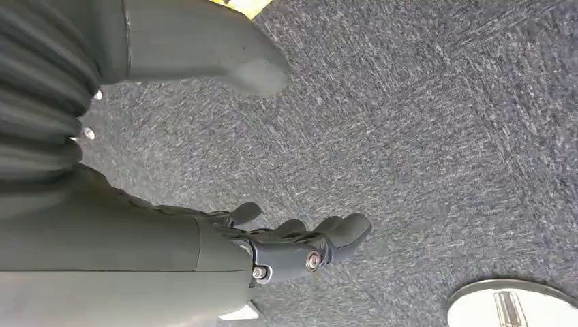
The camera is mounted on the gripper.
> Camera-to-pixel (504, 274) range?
0.617 m
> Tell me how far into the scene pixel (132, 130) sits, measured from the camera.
0.928 m
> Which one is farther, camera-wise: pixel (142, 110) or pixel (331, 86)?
Pixel (142, 110)
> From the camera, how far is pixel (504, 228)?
0.573 m
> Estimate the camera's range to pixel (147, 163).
0.968 m
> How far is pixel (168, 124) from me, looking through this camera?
0.846 m
